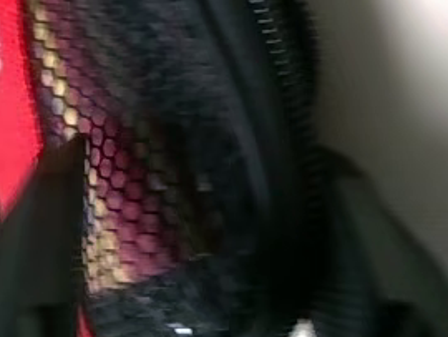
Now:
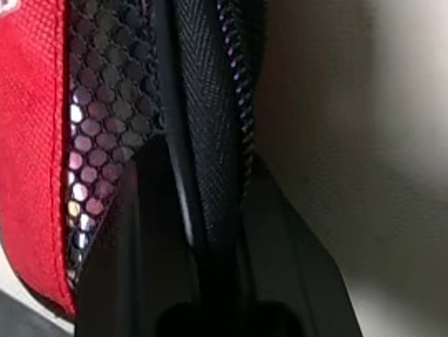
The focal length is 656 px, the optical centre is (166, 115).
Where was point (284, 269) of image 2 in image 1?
on the gripper
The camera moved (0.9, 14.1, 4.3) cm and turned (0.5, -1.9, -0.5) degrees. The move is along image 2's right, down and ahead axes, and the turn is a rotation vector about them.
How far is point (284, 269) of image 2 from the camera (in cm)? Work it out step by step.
Match in image 1: it moves with the camera, so can't triangulate
Estimated depth ≈ 9.2 cm
